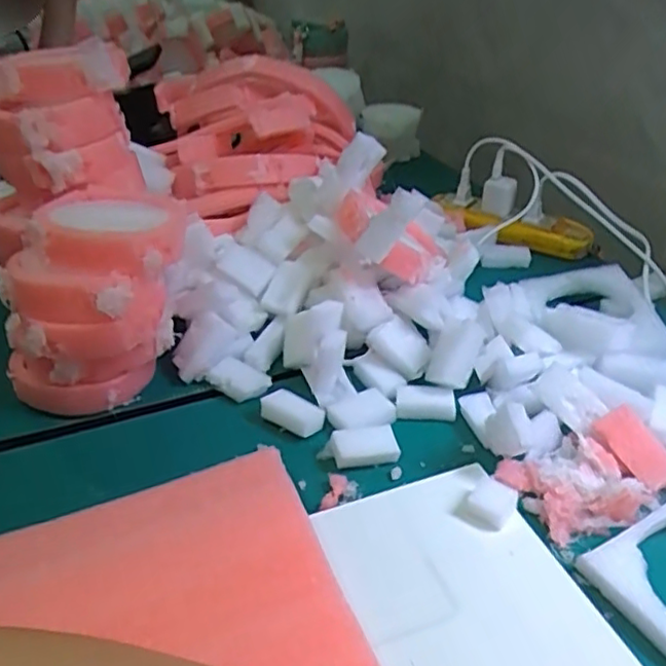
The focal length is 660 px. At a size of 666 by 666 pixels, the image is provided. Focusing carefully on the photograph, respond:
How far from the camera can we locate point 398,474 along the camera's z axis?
0.437 metres

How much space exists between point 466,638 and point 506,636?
0.021m

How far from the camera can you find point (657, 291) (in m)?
0.624

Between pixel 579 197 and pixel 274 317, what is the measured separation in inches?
14.12

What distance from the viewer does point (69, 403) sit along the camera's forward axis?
47.9 centimetres

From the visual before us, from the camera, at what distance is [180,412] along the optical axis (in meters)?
0.500

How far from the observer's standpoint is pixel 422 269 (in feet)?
1.754

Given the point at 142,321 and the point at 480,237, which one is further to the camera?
the point at 480,237

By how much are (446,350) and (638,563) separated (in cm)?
18.8

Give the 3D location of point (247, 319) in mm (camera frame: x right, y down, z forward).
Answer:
(-70, -11, 539)

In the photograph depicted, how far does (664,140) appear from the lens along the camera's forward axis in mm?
767

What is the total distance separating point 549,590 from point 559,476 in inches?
3.27

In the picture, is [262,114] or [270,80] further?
[270,80]

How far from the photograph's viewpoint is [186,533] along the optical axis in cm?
36.4

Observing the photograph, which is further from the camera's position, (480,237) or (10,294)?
(480,237)

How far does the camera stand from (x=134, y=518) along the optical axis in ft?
1.244

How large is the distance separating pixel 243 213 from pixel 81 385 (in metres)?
0.239

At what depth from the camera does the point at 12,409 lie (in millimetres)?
487

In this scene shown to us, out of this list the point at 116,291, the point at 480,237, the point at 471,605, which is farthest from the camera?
the point at 480,237

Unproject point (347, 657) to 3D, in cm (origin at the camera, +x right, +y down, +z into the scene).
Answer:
(0.7, 15.3, 31.3)

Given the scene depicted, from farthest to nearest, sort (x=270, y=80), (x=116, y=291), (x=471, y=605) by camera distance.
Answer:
(x=270, y=80) > (x=116, y=291) > (x=471, y=605)

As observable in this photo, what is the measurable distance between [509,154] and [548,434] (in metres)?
0.355

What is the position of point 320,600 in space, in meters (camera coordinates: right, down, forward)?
(-0.007, 0.136, 0.334)
